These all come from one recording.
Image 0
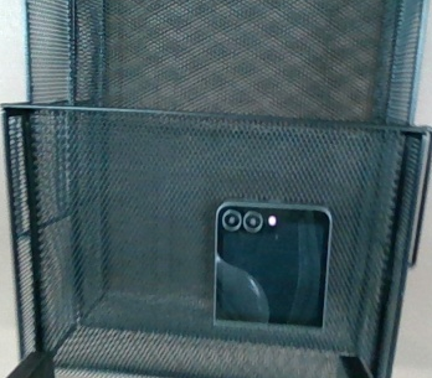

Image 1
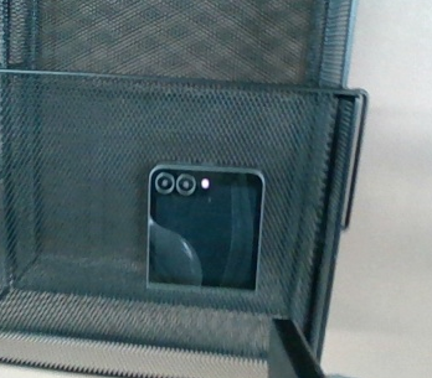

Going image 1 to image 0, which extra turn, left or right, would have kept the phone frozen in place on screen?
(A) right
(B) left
A

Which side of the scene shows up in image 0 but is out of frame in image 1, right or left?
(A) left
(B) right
A

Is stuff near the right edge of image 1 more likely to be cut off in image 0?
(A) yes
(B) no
A

